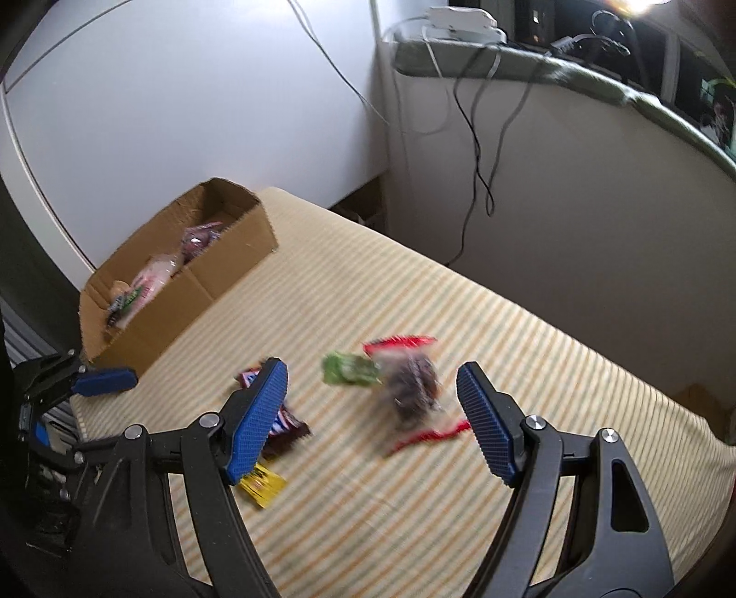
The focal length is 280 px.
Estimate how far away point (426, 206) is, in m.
0.641
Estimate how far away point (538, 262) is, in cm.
49.5
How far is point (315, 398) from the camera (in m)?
0.199
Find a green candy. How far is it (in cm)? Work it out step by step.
Pixel: (350, 368)
Edge pixels: (349, 385), (351, 353)
Size in the image = √((351 − 349)² + (385 − 353)²) = 32 px
Real size ≈ 2.4 cm
Depth = focal length × real size ÷ size in the image = 280 × 2.4 ÷ 32 = 21.0 cm
